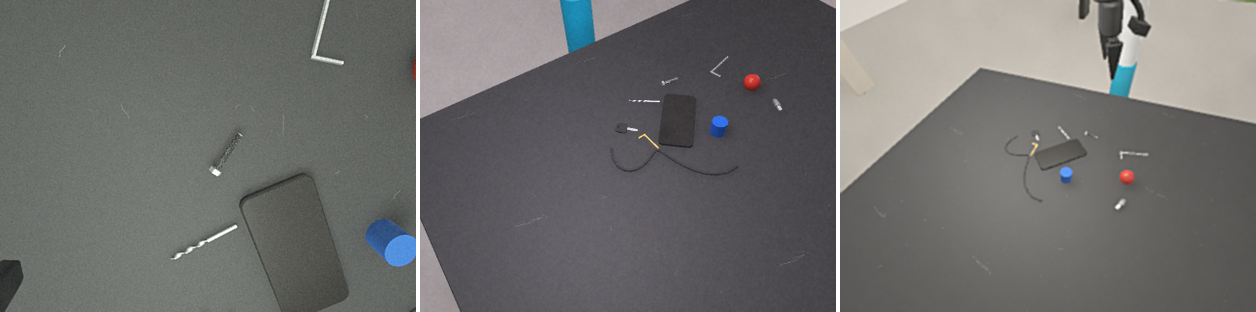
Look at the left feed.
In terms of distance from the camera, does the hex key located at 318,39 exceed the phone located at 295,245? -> Nope.
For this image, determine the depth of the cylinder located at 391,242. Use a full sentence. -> Along the camera's viewing axis, the cylinder located at 391,242 is 304 mm out.
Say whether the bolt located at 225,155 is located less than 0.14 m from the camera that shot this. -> Nope.
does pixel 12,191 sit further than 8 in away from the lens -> Yep.
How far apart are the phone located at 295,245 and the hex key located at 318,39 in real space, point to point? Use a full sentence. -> The Euclidean distance from the phone located at 295,245 to the hex key located at 318,39 measures 180 mm.
